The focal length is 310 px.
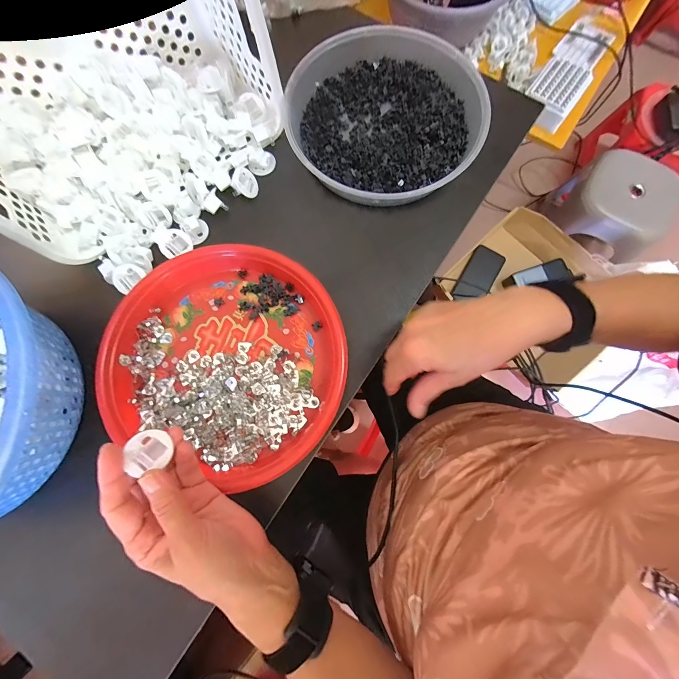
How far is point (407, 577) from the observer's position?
11.75 inches

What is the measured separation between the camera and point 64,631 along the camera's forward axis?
0.942 ft

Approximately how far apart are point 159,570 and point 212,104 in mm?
466

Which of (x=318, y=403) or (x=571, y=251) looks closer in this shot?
(x=318, y=403)

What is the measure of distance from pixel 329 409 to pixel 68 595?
0.312 metres

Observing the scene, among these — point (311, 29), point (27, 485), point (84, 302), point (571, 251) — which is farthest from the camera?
point (571, 251)

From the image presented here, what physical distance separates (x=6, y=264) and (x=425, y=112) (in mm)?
641

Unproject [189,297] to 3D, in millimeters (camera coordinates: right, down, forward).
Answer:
(-167, -47, 344)

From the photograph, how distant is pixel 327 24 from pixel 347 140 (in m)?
0.200

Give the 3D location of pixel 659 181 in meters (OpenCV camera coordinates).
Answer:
(0.918, -0.454, 0.884)

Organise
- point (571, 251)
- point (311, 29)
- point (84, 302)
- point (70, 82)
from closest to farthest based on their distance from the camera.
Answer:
point (70, 82) → point (311, 29) → point (84, 302) → point (571, 251)

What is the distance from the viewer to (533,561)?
0.663 ft

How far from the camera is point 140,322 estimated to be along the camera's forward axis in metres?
0.330

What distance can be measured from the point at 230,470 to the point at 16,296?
0.231m

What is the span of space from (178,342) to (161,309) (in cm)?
4.3

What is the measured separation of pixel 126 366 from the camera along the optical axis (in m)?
0.323

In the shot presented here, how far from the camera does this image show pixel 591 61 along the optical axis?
0.715 meters

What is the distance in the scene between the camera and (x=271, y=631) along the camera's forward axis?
0.239 m

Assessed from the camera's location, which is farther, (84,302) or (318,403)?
(84,302)

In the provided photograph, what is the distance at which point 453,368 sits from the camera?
25.6 cm

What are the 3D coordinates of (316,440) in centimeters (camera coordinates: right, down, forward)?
(-2.3, 9.8, 29.8)

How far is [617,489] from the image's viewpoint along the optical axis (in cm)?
19.5
